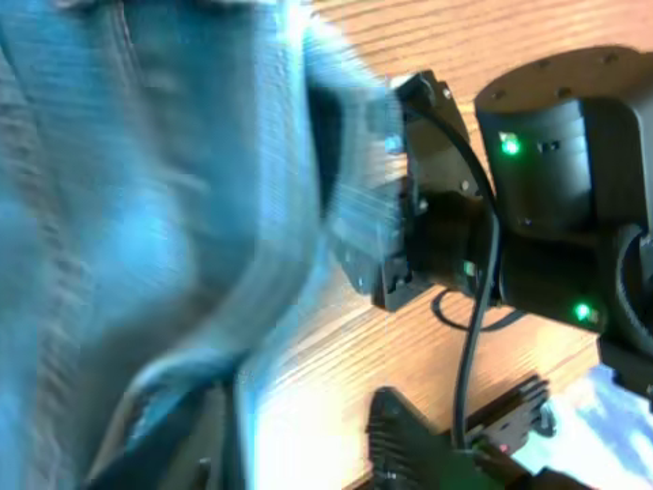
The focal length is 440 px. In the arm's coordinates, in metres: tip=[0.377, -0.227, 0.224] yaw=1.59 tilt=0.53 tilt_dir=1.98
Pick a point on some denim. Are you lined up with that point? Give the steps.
Denim: pixel (114, 183)
Spot straight below the gripper: (135, 220)
Error right in the picture ≈ -0.010 m
Error up in the picture ≈ 0.024 m
Picture right, in the arm's axes = (cos(yaw), sin(yaw)) = (cos(1.59), sin(1.59)) = (-0.019, 1.000)
Picture up, in the arm's axes = (-sin(yaw), cos(yaw)) = (-1.000, -0.019)
Move = error right × picture right + error up × picture up = -0.010 × (-0.019, 1.000) + 0.024 × (-1.000, -0.019) = (-0.024, -0.010) m
Target = tip + move = (0.377, -0.227) + (-0.024, -0.010) = (0.353, -0.237) m
Length of the move = √((-0.024)² + (-0.010)²) = 0.026 m
Lined up (within 0.02 m)? 0.026 ≥ 0.02, so no
